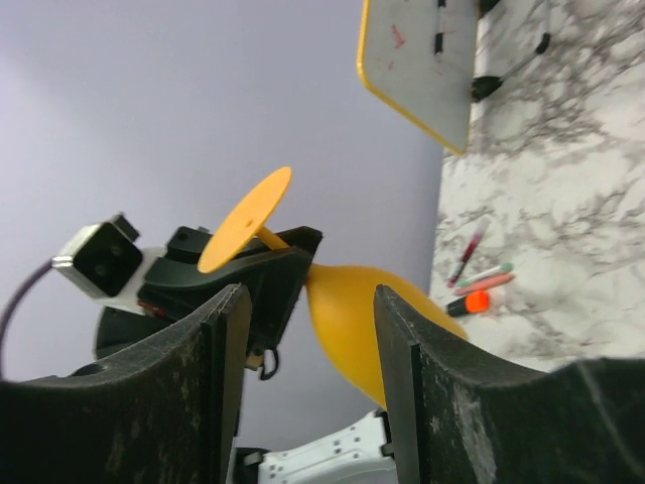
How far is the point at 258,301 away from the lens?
251 millimetres

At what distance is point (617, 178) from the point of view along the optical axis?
371mm

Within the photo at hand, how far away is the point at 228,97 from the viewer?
2.429 feet

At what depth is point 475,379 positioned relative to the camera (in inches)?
2.45

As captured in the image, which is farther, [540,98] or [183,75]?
[183,75]

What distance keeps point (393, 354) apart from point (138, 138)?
2.422 ft

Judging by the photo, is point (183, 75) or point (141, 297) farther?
point (183, 75)

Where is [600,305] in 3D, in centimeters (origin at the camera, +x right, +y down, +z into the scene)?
(26.3, 5.8, 37.4)

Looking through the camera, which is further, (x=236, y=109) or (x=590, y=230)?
(x=236, y=109)

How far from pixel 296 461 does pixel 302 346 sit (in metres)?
0.255

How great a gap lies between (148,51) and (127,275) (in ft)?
1.997

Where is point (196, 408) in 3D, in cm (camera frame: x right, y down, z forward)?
(-2.9, 3.7, 8.8)

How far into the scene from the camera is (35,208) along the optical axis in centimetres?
67.7

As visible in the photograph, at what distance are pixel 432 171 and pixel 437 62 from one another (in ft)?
0.948

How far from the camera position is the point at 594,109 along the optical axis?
1.339 ft

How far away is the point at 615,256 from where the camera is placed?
0.363 m

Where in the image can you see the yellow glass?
(354, 313)

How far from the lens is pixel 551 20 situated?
1.602ft
